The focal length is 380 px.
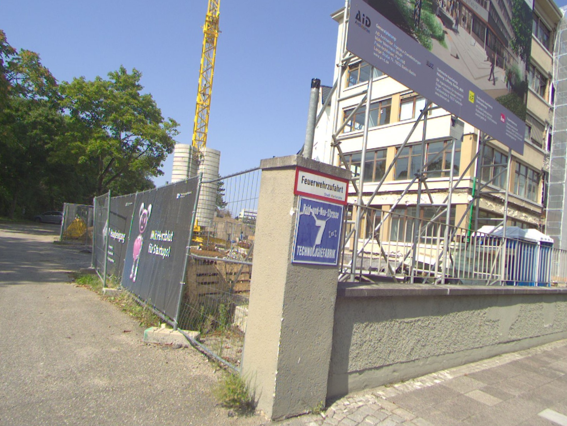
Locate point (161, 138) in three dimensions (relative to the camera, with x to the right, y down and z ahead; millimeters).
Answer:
(-8818, -5187, 28527)

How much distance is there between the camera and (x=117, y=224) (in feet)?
29.2

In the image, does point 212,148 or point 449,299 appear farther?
point 212,148

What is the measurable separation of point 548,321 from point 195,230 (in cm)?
630

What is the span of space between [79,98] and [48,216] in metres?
29.7

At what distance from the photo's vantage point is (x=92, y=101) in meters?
27.6

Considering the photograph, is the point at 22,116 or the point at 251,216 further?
the point at 22,116

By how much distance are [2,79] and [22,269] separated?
59.4 ft

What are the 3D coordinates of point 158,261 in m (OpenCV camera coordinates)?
(-1.82, 0.69, 5.71)

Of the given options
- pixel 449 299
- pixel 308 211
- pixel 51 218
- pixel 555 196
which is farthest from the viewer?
pixel 51 218

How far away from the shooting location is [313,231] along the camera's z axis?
2985 mm

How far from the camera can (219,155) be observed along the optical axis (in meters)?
26.4

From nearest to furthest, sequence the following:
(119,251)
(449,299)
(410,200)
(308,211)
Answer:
(308,211) → (449,299) → (119,251) → (410,200)

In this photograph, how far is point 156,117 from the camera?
29.5m

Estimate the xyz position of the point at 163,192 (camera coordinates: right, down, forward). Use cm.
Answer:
(-190, -31, 619)

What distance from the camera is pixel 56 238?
22.3 metres

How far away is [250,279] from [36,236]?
20.8 m

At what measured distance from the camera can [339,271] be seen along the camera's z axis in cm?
317

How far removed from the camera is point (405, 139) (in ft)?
20.4

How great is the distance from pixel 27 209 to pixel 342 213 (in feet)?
174

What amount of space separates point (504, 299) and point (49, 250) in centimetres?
1636

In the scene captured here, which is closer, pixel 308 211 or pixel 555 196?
pixel 308 211

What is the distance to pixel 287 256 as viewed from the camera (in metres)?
2.87
